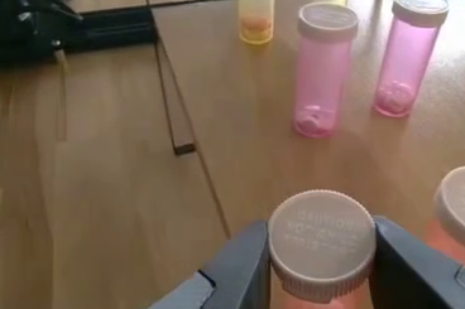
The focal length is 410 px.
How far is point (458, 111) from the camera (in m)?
0.237
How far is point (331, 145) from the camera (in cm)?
21.0
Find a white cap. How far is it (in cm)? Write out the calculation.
Pixel: (321, 246)
Edges: (322, 189), (322, 303)
Span in pixels = 303 − 189 = 114 px
True span ≈ 2.8 cm
Distance = focal length × true span / span in pixels = 410 × 2.8 / 114 = 10.1 cm
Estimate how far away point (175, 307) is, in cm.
6.1
